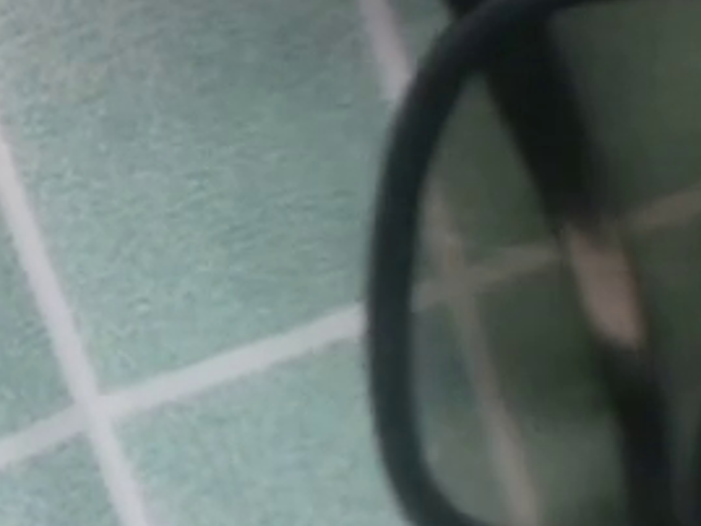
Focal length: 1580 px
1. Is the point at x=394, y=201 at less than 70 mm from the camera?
No
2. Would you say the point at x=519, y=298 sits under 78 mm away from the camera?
No
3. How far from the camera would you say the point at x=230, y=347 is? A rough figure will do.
162 mm
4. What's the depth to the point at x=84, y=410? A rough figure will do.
159 mm
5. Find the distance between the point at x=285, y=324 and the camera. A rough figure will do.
163 mm
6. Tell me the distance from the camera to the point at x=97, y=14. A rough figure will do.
154 mm
